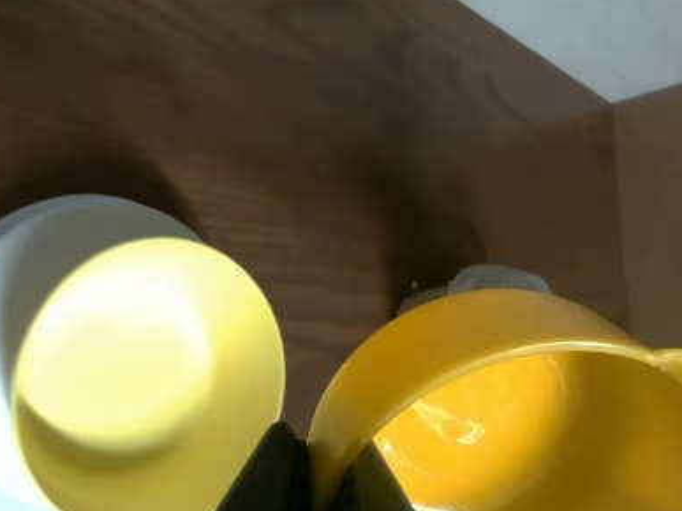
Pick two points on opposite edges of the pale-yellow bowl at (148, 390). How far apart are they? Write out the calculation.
Physical size ≈ 11.5 cm
Edge pixels: (59, 509), (229, 260)
Apparent size = √((229 − 59)² + (509 − 260)²) = 301 px
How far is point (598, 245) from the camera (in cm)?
81.0
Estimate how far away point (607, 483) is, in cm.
11.6
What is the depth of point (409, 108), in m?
0.513
